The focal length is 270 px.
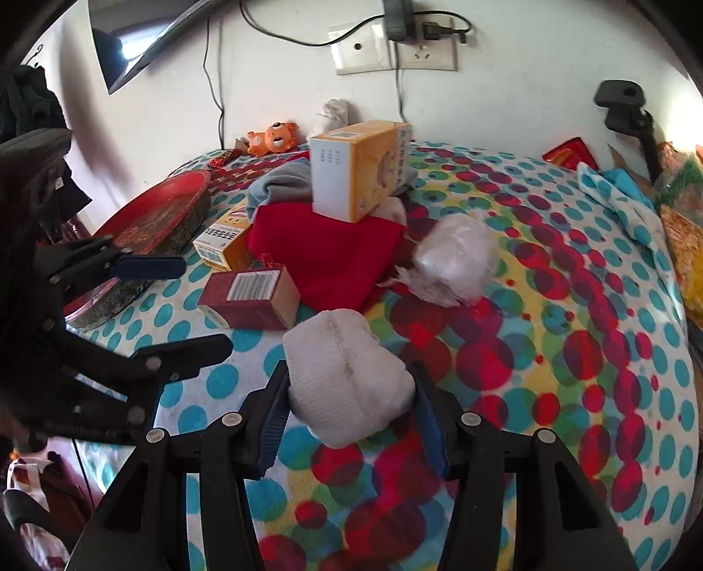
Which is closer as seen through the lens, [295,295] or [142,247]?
[295,295]

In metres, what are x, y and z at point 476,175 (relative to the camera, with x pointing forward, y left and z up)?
(0.259, -0.141, 0.139)

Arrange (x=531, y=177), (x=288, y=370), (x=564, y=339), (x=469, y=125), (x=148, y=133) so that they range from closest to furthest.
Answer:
(x=288, y=370)
(x=564, y=339)
(x=531, y=177)
(x=469, y=125)
(x=148, y=133)

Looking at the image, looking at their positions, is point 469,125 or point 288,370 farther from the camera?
point 469,125

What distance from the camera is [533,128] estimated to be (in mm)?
254

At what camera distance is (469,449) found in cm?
6.2

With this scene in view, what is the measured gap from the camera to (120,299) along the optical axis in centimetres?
20.6

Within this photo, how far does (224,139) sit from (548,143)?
590 millimetres

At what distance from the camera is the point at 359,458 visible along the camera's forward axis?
0.365 ft

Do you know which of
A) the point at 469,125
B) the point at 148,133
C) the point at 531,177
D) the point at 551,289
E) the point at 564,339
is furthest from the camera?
the point at 148,133

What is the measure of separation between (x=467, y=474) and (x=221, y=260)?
0.696 feet

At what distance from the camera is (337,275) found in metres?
0.16

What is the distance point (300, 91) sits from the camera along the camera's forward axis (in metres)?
0.34

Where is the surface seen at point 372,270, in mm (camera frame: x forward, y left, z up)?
(157, -12, 16)

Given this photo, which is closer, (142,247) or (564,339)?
(564,339)

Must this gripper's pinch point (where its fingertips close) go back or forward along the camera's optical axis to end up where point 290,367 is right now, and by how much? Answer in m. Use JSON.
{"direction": "back", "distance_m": 0.031}

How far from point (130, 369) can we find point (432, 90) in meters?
0.42

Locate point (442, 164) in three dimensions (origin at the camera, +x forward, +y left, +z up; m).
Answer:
(0.286, -0.111, 0.162)

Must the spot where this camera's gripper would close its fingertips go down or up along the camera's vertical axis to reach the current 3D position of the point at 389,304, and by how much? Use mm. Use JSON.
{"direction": "up", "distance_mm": 33}

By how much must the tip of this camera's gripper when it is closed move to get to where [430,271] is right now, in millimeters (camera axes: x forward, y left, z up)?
(20, -44, 52)

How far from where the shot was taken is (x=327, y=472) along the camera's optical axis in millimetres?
109

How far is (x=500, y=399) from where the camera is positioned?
0.12m

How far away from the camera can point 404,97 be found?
299mm

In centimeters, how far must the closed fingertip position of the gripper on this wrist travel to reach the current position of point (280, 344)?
5.5

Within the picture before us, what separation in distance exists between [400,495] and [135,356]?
0.13m

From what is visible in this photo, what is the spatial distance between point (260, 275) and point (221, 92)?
473 millimetres

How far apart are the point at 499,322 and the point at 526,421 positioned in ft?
0.20
